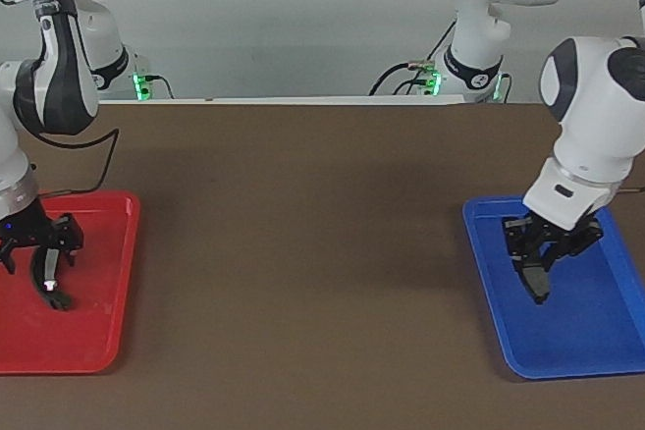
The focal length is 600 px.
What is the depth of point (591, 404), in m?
0.892
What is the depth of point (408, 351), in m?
0.936
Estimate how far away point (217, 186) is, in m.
1.119
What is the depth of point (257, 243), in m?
1.045
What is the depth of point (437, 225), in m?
1.077
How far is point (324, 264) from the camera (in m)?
1.025
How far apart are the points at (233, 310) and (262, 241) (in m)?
0.144
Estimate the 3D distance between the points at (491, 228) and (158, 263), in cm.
58.5
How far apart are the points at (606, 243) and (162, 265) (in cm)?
76.5
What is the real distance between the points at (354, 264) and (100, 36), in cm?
68.9
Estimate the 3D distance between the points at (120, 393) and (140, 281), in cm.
18.8
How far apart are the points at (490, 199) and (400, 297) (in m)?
0.258
